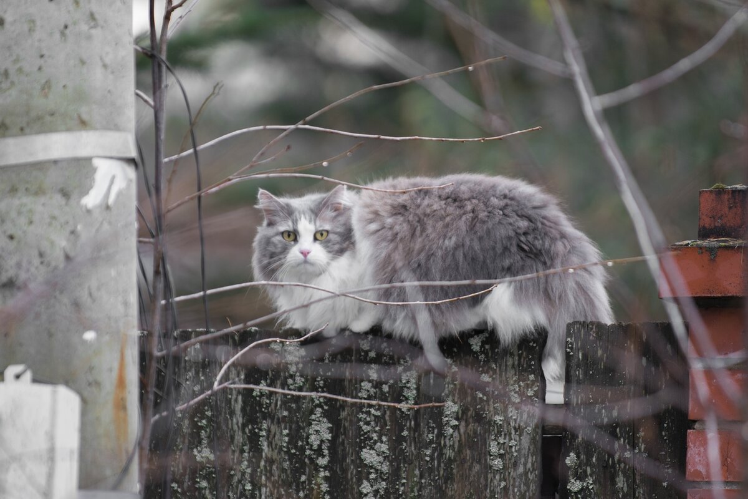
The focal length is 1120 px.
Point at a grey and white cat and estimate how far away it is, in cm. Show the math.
Location: (431, 255)
Endpoints: (255, 243), (605, 276)
Size in pixels = sqrt((605 - 255)^2 + (276 - 243)^2) = 352 px
True size ≈ 46.4 cm
Depth = focal length * true size / size in pixels = 1120 * 46.4 / 352 = 147.6 cm
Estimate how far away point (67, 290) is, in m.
0.974
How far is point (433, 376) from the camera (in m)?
1.243
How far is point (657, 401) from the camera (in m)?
1.189
